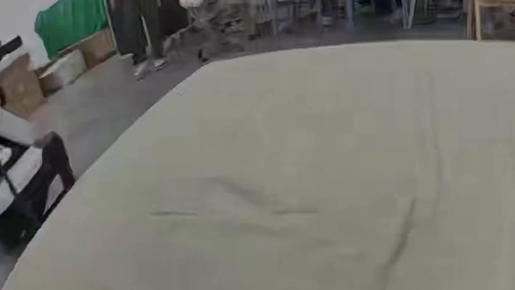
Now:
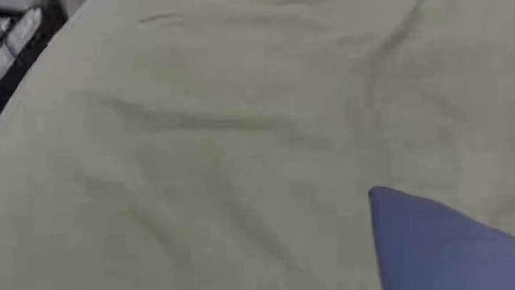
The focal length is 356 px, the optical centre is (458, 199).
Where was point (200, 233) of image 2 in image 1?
out of view
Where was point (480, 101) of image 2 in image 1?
out of view
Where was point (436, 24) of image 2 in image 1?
[429, 230]
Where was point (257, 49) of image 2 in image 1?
[265, 265]
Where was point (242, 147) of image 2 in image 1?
out of view
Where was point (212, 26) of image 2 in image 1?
[217, 234]
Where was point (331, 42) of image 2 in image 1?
[335, 259]
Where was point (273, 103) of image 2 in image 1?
out of view
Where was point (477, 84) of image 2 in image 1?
out of view
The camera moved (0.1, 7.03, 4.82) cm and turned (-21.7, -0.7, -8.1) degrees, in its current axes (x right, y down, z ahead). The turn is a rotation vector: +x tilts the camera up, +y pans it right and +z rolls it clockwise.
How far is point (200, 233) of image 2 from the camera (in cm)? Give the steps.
Match in image 1: out of view, so can't triangulate
Estimated depth ≈ 24.9 cm
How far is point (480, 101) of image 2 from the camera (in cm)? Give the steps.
Match in image 1: out of view, so can't triangulate
Estimated depth ≈ 33.7 cm
